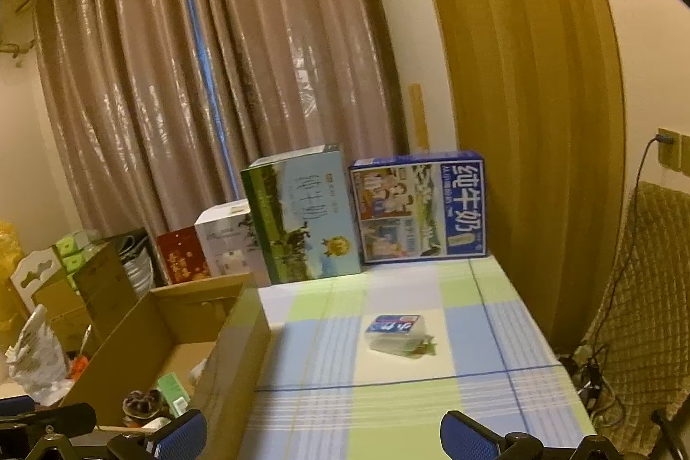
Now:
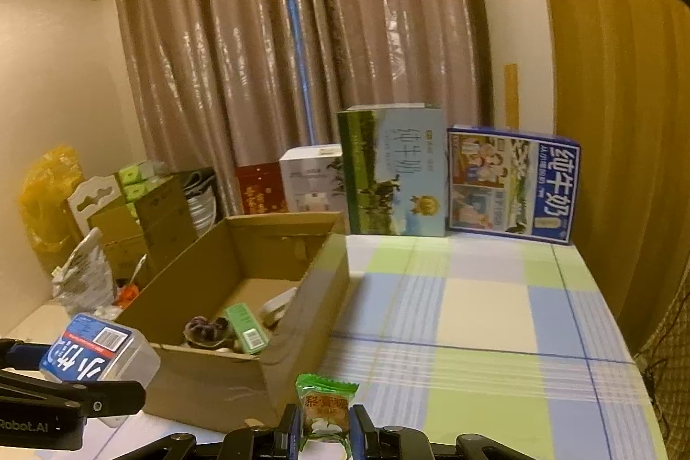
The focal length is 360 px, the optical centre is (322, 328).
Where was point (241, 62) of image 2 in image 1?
[160, 120]
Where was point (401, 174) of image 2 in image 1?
[308, 221]
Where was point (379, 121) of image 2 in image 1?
[280, 173]
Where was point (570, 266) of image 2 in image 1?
[487, 278]
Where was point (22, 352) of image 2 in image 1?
moved
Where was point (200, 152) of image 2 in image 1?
[131, 214]
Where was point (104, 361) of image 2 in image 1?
hidden
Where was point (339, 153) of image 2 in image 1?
[248, 209]
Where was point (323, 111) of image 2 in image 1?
[242, 159]
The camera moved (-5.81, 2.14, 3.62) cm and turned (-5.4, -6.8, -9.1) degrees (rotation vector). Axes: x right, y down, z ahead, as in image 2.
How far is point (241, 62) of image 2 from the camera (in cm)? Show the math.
Match in image 1: (160, 120)
Lens distortion: too large to triangulate
Estimated depth ~ 131.9 cm
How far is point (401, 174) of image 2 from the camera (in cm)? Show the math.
Match in image 1: (308, 221)
Lens distortion: too large to triangulate
Estimated depth ~ 64.6 cm
